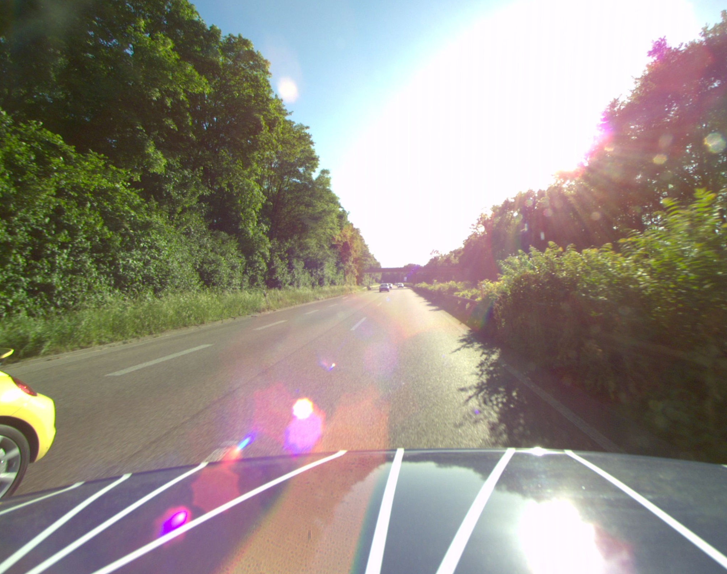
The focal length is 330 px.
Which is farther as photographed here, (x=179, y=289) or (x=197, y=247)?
(x=197, y=247)

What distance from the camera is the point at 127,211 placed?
15.3m

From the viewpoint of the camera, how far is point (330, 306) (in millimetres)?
24911

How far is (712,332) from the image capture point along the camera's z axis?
8.59 feet

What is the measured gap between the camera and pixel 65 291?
460 inches

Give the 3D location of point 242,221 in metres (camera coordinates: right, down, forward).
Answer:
(-10.22, -5.65, 29.81)

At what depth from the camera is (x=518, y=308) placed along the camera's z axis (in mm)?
7619

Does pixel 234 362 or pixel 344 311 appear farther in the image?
pixel 344 311

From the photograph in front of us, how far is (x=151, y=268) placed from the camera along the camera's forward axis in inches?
596

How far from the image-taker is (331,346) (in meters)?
9.03

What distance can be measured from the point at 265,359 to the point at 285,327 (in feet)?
18.4

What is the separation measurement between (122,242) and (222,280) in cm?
784

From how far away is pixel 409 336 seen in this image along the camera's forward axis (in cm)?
1005

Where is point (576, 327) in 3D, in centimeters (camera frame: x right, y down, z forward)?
(329, 63, 467)

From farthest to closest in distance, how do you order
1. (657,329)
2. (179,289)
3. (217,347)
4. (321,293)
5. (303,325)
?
(321,293) → (179,289) → (303,325) → (217,347) → (657,329)

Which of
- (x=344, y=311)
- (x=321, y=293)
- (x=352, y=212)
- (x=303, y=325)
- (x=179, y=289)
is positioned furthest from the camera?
(x=352, y=212)

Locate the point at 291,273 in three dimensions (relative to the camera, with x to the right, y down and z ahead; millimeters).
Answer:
(-6926, -1360, 33625)

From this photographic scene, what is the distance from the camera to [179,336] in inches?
495

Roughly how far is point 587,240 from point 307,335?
29.7 m

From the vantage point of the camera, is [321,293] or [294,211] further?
[294,211]

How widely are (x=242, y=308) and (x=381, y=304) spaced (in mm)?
10498

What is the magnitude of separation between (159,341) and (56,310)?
2.96m

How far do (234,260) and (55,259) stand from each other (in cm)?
1305
